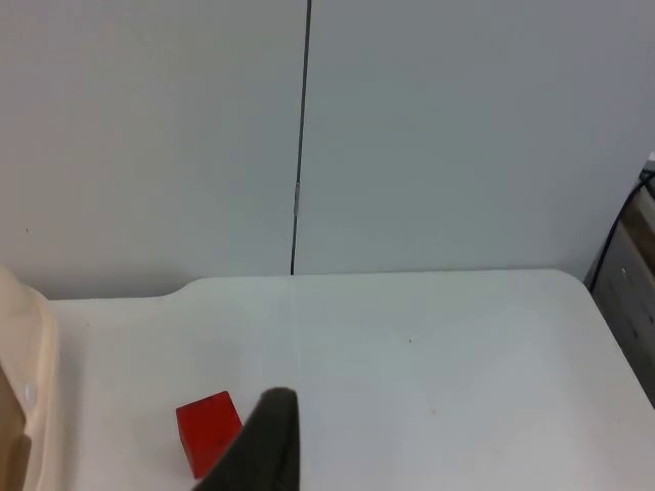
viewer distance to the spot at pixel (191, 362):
25.8 inches
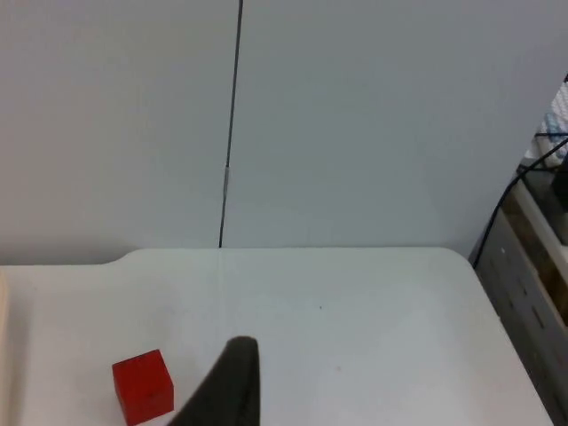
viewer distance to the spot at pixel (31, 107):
22.5 inches
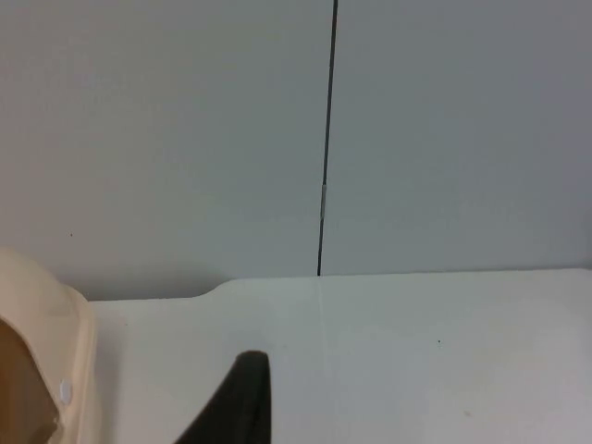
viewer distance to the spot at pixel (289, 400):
22.5 inches
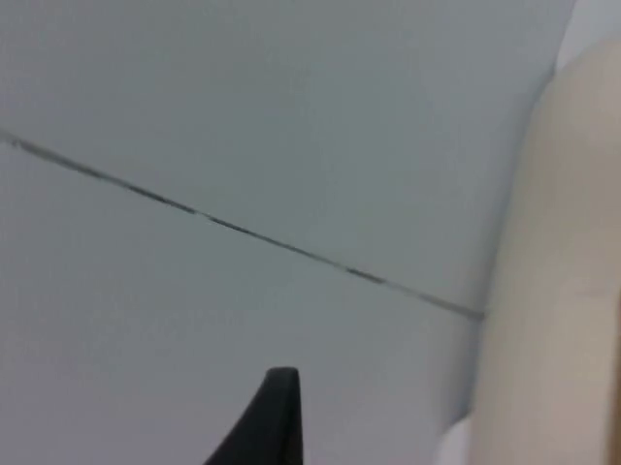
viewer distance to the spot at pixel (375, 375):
21.2 inches
